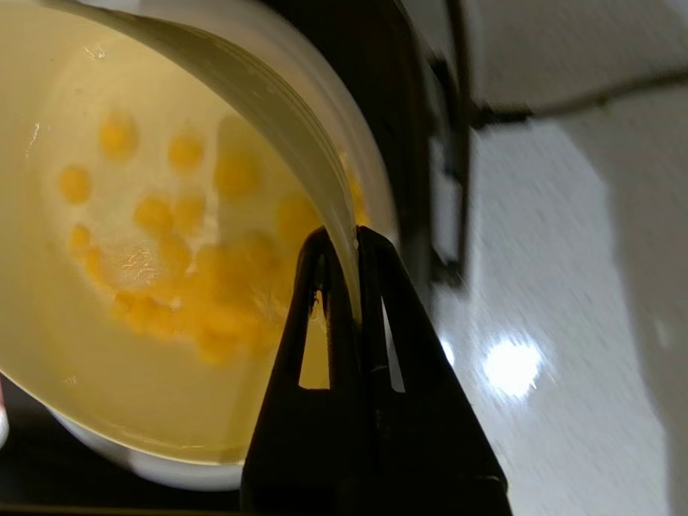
**How far away does the spot at pixel column 631, row 376 sit from the point where this was shot in mm? Leave out the unit.**
336

**How far does the spot at pixel column 207, row 305 lie from the point of view of this shot in mm? Leave out the unit.**
164

**Looking at this photo, what's the depth of the spot at pixel column 579, row 207 in mm? Leave out the unit.**
323

**What's the range from the camera to the spot at pixel column 130, row 243 in mm? Leave out the unit.**
162

**Let me check the distance from the spot at pixel column 35, row 236 to the spot at pixel column 631, row 376. Use mm. Leave out the unit.**
355

**Is the spot at pixel column 216, row 114 out past 76mm from the camera?**
Yes

